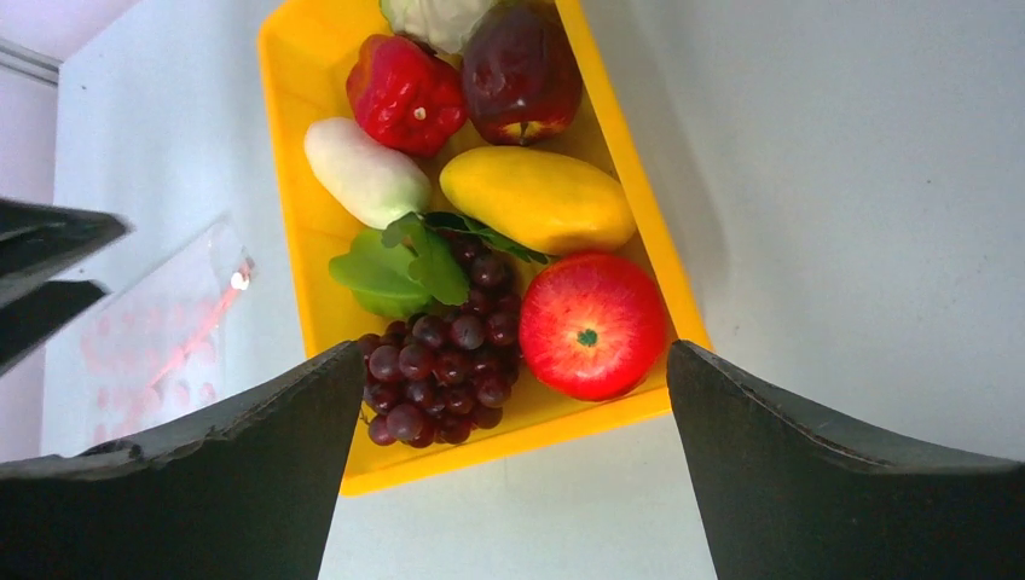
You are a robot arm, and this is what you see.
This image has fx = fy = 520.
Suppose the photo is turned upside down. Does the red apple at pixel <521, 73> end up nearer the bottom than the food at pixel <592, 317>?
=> yes
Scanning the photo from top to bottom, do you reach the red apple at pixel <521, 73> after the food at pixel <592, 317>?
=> no
